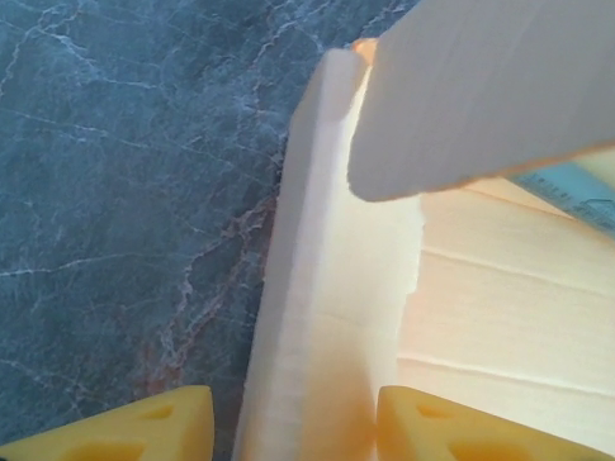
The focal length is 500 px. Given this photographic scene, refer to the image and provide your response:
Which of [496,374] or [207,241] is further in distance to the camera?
[496,374]

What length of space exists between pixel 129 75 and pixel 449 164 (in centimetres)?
8.4

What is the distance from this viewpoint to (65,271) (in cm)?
10.6

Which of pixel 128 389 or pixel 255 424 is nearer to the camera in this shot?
pixel 255 424

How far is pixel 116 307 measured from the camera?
109mm

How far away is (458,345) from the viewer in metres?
0.136

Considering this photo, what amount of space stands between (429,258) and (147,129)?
0.260ft

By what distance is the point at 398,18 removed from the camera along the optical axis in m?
0.144

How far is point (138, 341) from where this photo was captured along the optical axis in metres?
0.111

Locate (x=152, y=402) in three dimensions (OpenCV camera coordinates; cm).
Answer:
(-2.6, 2.8, 8.2)

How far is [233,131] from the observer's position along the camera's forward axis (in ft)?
0.404

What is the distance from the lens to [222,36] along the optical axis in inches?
4.89

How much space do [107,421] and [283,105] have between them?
85mm

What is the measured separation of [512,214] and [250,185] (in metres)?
0.076

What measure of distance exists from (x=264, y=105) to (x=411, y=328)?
0.069 metres

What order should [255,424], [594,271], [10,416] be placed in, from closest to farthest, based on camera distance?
[255,424], [10,416], [594,271]

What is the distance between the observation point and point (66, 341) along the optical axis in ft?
0.345

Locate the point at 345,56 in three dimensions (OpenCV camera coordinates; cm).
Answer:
(0.7, -3.2, 9.2)

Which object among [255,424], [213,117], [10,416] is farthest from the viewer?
[213,117]

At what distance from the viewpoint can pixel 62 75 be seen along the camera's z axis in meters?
0.110

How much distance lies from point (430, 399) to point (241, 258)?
5.6 centimetres

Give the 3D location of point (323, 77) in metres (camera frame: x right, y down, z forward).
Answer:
(0.003, -0.028, 0.091)

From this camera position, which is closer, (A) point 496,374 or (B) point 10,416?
(B) point 10,416
